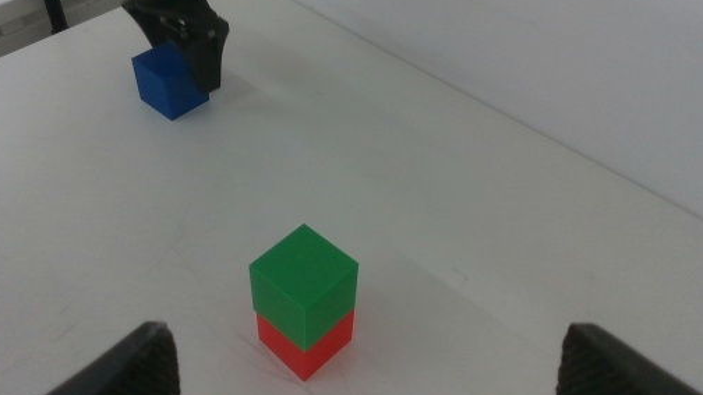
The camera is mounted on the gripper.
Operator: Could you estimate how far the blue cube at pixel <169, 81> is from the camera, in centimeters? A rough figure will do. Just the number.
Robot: 60
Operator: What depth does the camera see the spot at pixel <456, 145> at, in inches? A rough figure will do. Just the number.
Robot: 26
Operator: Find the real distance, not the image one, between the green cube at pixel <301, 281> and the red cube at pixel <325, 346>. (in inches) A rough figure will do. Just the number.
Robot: 3
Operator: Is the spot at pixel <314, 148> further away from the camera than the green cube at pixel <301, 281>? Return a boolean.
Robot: True
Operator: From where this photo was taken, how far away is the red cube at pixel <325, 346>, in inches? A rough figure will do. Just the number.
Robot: 18
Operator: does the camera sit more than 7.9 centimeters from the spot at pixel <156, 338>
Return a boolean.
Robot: True
